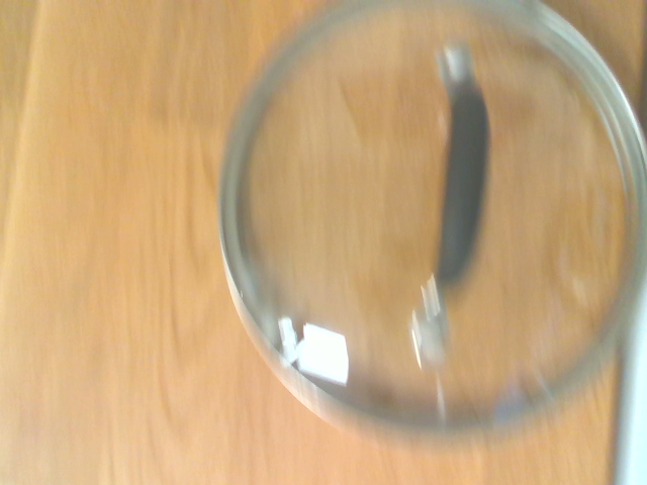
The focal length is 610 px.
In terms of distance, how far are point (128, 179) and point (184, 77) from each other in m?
0.05

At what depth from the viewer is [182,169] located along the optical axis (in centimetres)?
26.6

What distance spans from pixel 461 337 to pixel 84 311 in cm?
16.1

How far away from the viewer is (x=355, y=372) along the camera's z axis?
0.26m

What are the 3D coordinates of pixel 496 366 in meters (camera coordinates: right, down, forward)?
(0.073, 0.055, 0.260)

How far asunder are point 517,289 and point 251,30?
0.16 meters

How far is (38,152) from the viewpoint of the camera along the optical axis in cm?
26.8

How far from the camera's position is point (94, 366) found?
262mm

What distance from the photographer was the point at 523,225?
0.864 ft

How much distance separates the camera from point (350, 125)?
266 mm

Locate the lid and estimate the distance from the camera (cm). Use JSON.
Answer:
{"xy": [435, 221], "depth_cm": 26.5}

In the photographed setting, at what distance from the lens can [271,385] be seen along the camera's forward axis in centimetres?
26.1

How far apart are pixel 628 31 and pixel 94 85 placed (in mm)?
233

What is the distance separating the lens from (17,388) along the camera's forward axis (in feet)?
0.86

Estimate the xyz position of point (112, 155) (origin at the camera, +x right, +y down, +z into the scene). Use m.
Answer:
(-0.092, -0.035, 0.267)
